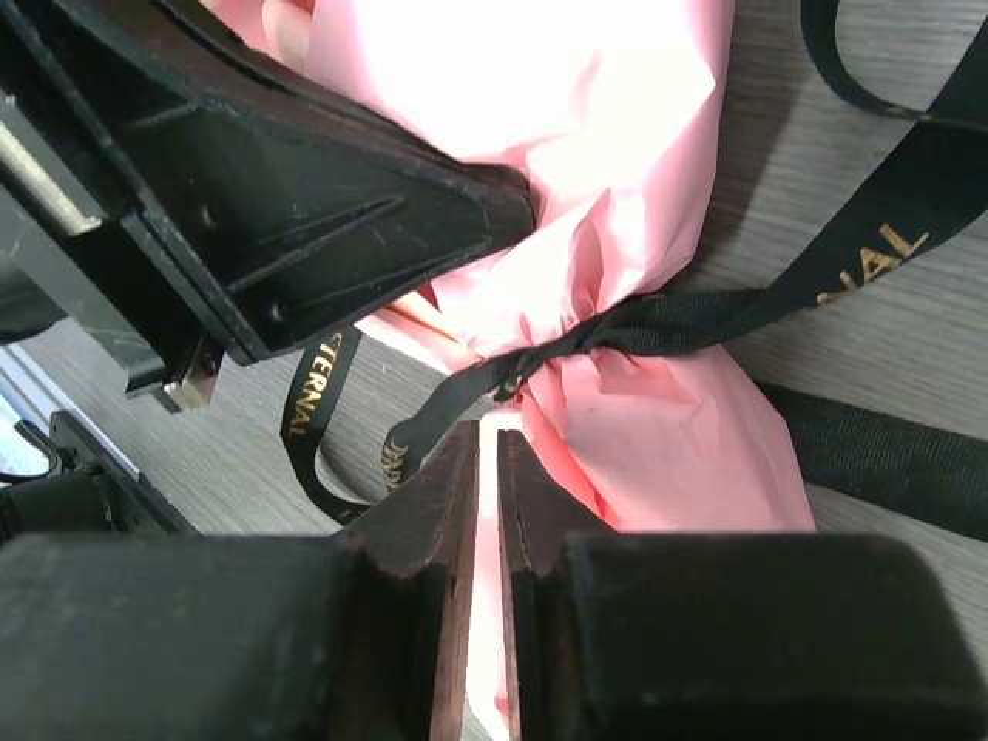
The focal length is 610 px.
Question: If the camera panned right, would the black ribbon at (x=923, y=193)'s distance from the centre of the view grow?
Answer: no

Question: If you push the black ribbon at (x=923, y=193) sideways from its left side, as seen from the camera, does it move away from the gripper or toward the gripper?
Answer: away from the gripper

